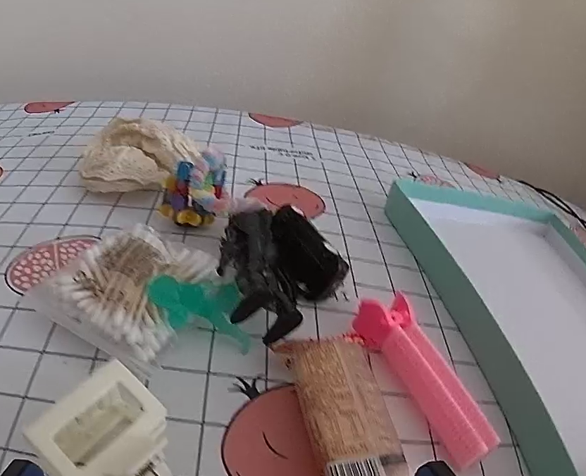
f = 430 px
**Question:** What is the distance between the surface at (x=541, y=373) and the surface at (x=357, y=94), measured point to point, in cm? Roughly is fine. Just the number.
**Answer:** 43

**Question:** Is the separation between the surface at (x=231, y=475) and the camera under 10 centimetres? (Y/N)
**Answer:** N

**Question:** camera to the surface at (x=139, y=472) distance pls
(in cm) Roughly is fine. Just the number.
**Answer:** 13

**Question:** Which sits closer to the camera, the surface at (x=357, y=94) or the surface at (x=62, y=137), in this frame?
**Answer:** surface at (x=62, y=137)

